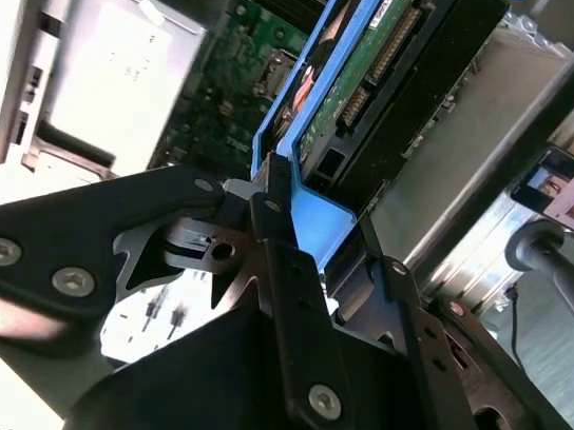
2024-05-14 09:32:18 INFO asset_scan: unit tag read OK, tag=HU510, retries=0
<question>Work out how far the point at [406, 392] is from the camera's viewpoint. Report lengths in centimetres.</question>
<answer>About 7.9 cm</answer>
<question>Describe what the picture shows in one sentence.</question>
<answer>A black mechanical gripper reaches toward a bright blue part among green circuit boards, connectors and metal housings of opened electronic equipment.</answer>
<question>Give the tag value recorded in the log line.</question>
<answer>The tag is HU510.</answer>
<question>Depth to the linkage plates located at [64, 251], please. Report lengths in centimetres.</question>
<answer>About 7.1 cm</answer>
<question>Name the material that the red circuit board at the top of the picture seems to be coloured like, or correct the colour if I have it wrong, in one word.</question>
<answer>Green</answer>
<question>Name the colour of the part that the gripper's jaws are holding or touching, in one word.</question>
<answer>Blue</answer>
